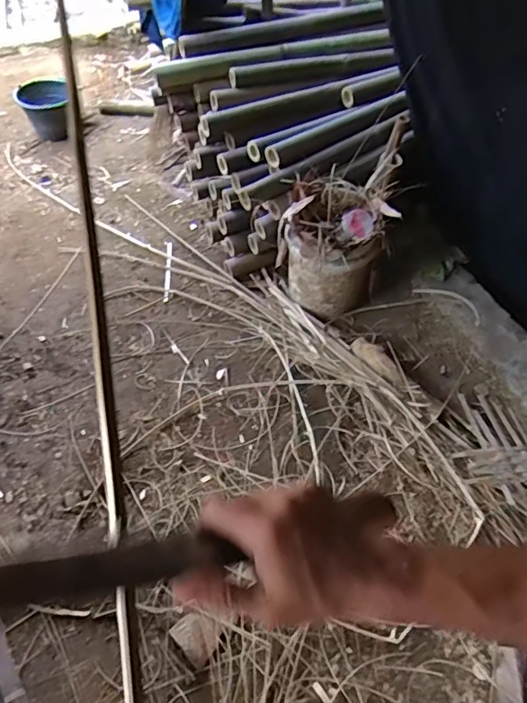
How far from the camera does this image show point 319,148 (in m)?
1.663

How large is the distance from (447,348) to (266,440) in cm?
71.1

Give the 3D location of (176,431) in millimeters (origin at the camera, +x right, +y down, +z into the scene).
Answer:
(-266, 246, 1624)

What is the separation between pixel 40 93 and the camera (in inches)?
98.54

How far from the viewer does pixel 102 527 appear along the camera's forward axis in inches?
56.43

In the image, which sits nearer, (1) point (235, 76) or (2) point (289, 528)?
(2) point (289, 528)

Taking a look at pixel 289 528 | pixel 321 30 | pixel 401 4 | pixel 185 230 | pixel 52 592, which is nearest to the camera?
pixel 52 592

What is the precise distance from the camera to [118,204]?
2201 mm

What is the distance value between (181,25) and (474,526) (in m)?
1.987

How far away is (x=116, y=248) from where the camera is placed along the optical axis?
82.60 inches

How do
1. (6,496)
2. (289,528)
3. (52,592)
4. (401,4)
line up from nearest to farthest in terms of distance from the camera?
1. (52,592)
2. (289,528)
3. (6,496)
4. (401,4)

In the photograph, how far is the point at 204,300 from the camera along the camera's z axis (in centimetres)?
192.5

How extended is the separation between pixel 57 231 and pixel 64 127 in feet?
2.143

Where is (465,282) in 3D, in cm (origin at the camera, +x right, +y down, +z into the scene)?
(73.4, -25.0, 192.9)

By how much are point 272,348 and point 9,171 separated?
1516 mm

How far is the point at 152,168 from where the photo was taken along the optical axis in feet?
8.038

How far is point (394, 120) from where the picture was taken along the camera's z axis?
1.679 metres

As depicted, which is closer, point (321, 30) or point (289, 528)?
point (289, 528)

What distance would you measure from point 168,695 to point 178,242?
152.1cm

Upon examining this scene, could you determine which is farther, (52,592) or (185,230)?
(185,230)

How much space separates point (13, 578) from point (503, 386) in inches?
66.54

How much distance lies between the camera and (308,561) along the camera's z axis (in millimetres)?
333

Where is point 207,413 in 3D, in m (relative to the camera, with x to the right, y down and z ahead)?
(-0.175, 0.195, 1.653)
